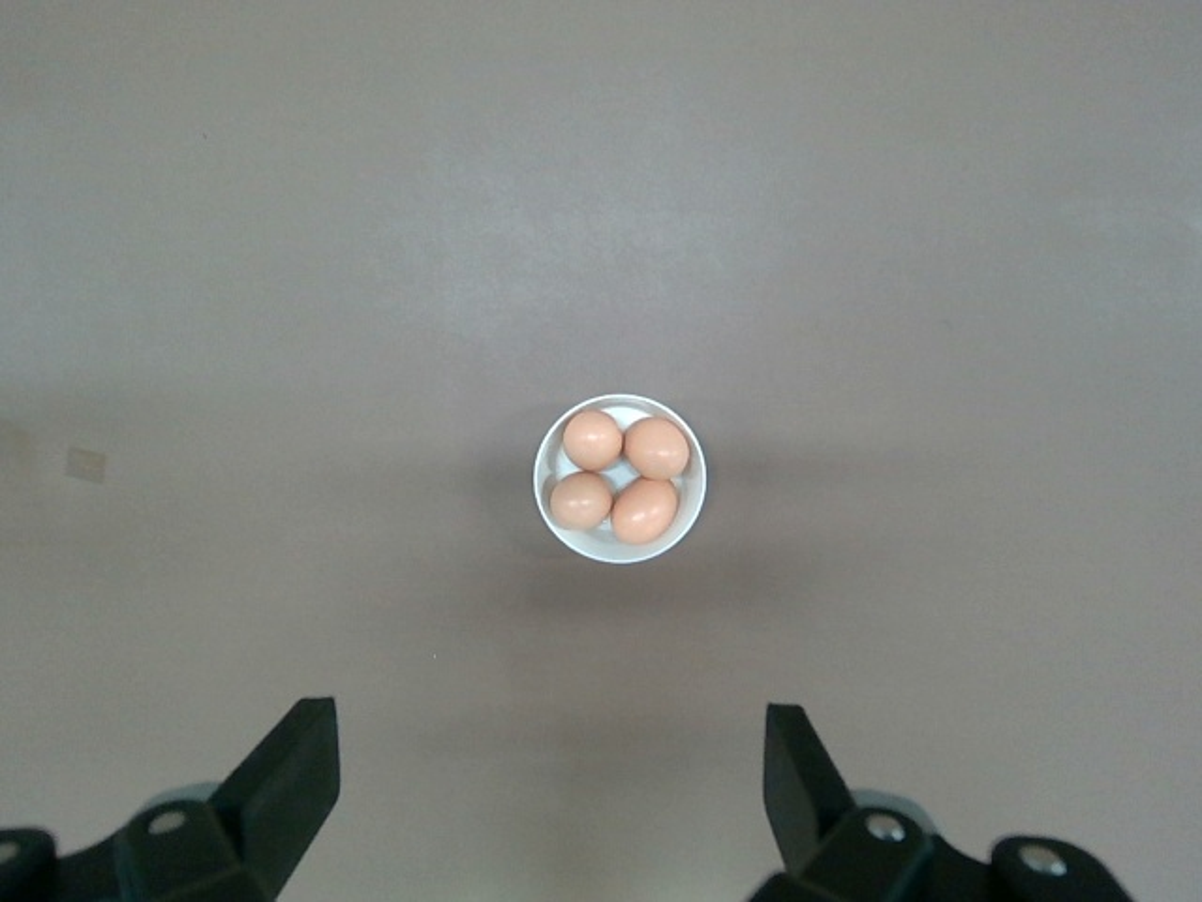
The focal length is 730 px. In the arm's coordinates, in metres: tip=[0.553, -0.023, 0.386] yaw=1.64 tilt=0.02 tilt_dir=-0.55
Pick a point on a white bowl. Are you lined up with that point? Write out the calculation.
White bowl: pixel (598, 544)
Where the gripper would land: (590, 473)
Offset right in the image ≈ 0.004 m
Offset up in the image ≈ -0.052 m
Image right, in the arm's axes = (cos(yaw), sin(yaw)) = (cos(1.64), sin(1.64)) = (-0.069, 0.998)
Image up, in the arm's axes = (-sin(yaw), cos(yaw)) = (-0.998, -0.069)
Move = offset right · image right + offset up · image up = 0.004 · (-0.069, 0.998) + (-0.052) · (-0.998, -0.069) = (0.052, 0.008) m
Target = tip + move = (0.553, -0.023) + (0.052, 0.008) = (0.605, -0.015) m
Length of the move = √(0.052² + 0.008²) = 0.053 m
Lined up (within 0.02 m)? 0.053 ≥ 0.02, so no
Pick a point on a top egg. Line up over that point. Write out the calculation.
Top egg: pixel (590, 436)
Where the gripper would land: (590, 473)
Offset right in the image ≈ 0.001 m
Offset up in the image ≈ 0.027 m
Image right, in the arm's axes = (cos(yaw), sin(yaw)) = (cos(1.64), sin(1.64)) = (-0.069, 0.998)
Image up, in the arm's axes = (-sin(yaw), cos(yaw)) = (-0.998, -0.069)
Move = offset right · image right + offset up · image up = 0.001 · (-0.069, 0.998) + 0.027 · (-0.998, -0.069) = (-0.027, -0.001) m
Target = tip + move = (0.553, -0.023) + (-0.027, -0.001) = (0.526, -0.024) m
Length of the move = √((-0.027)² + (-0.001)²) = 0.027 m
Lined up before the move (within 0.02 m)? 0.027 ≥ 0.02, so no
